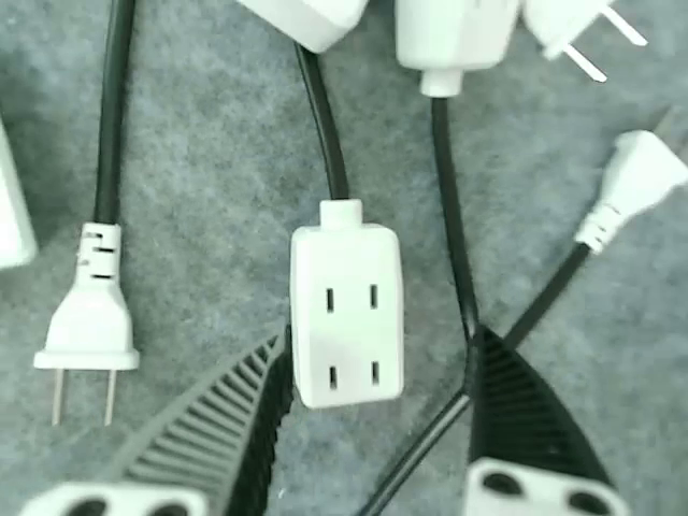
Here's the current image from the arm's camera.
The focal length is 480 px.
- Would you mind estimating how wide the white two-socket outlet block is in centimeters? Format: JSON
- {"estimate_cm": 3.2}
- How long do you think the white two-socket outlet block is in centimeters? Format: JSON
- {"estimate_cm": 5.7}
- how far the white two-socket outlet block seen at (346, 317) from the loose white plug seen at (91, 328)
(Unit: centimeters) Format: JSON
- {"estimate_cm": 6.7}
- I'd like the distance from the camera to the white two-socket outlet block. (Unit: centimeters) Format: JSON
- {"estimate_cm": 13.3}
